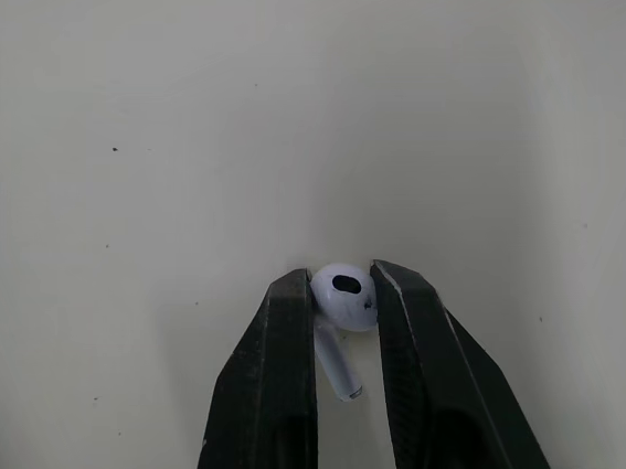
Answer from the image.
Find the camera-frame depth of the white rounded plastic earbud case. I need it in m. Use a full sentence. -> There isn't a white rounded plastic earbud case in this view.
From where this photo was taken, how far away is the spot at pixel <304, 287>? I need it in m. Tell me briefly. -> Close to 0.087 m.
